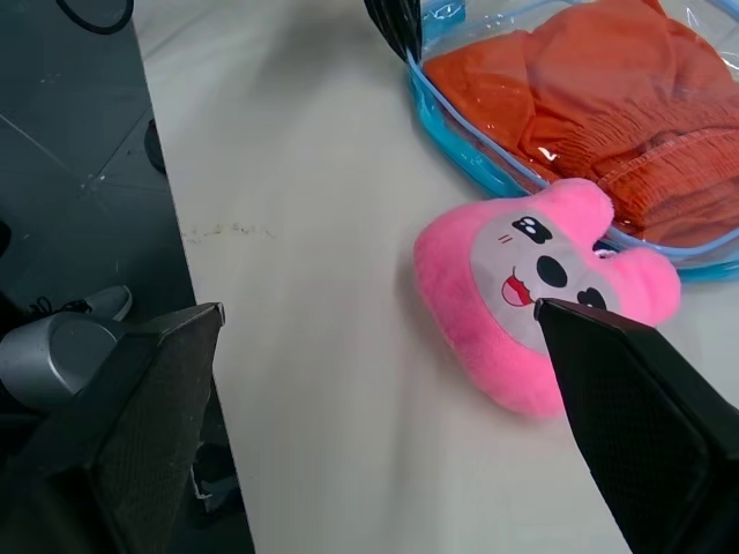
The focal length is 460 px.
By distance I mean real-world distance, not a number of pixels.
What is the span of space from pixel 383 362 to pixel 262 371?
56 mm

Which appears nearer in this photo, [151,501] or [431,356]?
[151,501]

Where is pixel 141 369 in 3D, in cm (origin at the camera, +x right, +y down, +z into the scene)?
(-3.2, 1.4, 6.6)

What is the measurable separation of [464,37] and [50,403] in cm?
41.9

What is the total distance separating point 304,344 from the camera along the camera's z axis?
0.215m

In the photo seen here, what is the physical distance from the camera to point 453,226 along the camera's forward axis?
0.187 meters

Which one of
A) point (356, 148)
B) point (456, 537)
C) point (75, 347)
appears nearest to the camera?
point (456, 537)

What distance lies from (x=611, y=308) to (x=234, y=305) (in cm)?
16.8

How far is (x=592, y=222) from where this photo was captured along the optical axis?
0.194 m

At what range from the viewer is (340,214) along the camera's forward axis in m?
0.256

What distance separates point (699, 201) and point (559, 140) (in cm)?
7.3

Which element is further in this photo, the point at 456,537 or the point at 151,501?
the point at 456,537

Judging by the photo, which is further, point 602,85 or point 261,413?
point 602,85

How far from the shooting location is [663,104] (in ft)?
0.806

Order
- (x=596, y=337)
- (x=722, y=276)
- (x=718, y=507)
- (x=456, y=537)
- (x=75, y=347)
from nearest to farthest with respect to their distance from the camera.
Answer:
(x=718, y=507) < (x=596, y=337) < (x=456, y=537) < (x=722, y=276) < (x=75, y=347)

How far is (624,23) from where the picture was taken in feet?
0.907

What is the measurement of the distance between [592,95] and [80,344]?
1.380 feet

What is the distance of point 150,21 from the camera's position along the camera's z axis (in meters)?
0.383

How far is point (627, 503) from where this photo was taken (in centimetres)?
7.0

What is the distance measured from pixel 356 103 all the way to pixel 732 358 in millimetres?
248

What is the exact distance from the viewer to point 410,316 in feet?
0.712

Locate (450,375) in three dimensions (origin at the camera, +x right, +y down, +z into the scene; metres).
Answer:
(0.038, 0.044, 0.200)

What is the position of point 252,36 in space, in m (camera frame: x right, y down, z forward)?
(-0.088, -0.189, 0.358)
